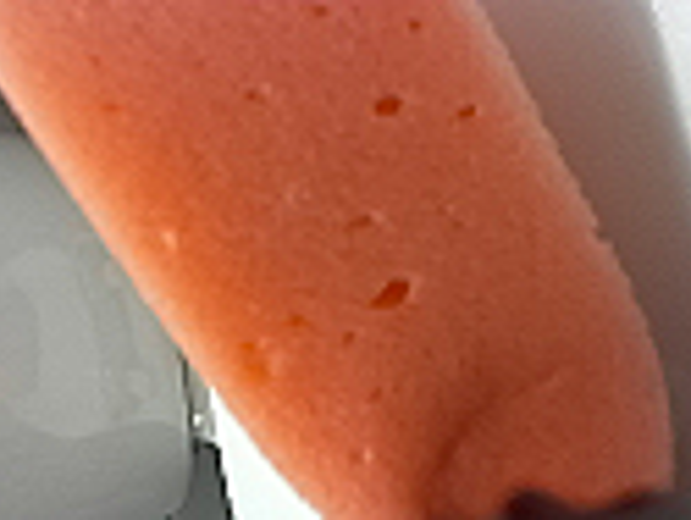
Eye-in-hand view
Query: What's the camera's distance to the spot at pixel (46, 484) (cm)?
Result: About 37.3 centimeters
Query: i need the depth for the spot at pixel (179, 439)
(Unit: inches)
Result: About 16.9 inches
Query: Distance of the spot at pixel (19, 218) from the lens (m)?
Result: About 0.384 meters
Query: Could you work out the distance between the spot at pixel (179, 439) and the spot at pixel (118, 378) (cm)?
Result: About 7.7 centimeters
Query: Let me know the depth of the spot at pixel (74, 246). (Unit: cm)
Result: About 39.8 centimeters
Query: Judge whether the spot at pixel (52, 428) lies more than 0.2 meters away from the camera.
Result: Yes
